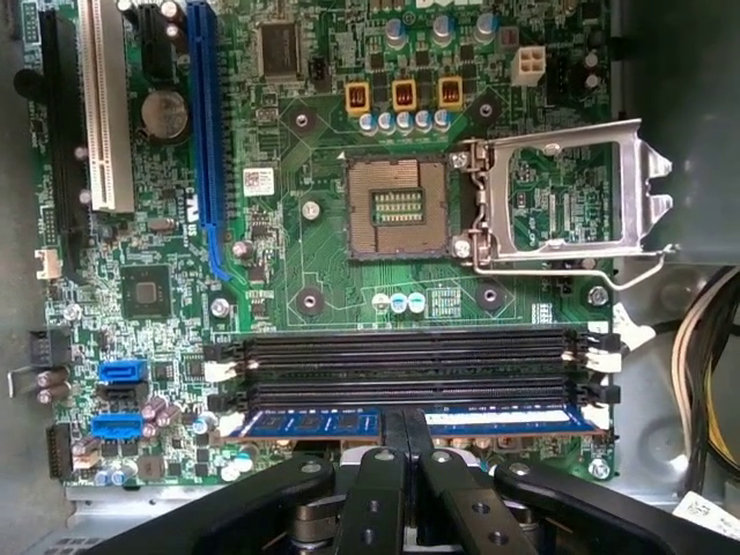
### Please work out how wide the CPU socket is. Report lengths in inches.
around 1.6 inches

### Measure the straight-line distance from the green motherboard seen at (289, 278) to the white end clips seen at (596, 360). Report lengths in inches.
around 5.0 inches

